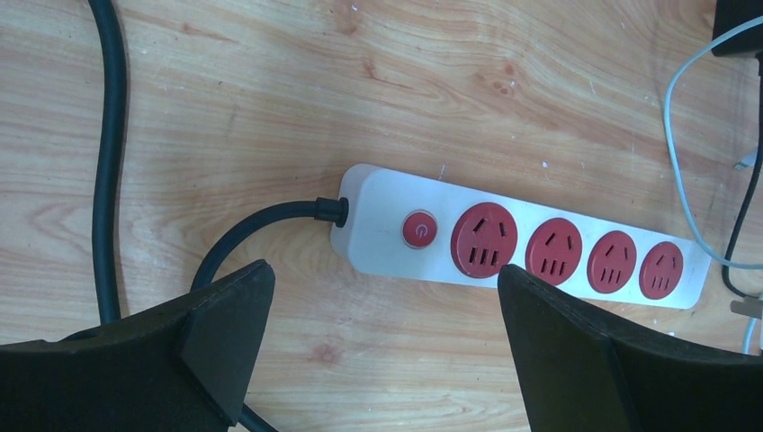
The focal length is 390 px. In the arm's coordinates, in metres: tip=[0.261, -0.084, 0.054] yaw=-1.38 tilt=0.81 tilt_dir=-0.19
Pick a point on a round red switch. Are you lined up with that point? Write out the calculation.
Round red switch: pixel (419, 225)
Spot straight below the gripper: (371, 258)
Offset right in the image ~ 0.022 m
Offset up in the image ~ 0.013 m
Image right, in the arm's axes = (cos(yaw), sin(yaw)) = (cos(-1.38), sin(-1.38)) = (0.190, -0.982)
Image up, in the arm's axes = (-sin(yaw), cos(yaw)) = (0.982, 0.190)
Move = offset right * image right + offset up * image up = 0.022 * (0.190, -0.982) + 0.013 * (0.982, 0.190) = (0.017, -0.019) m
Goal = tip + move = (0.261, -0.084) + (0.017, -0.019) = (0.278, -0.103) m
Length of the move = sqrt(0.017**2 + (-0.019)**2) = 0.025 m
Lined up (within 0.02 m)? 0.025 >= 0.02, so no
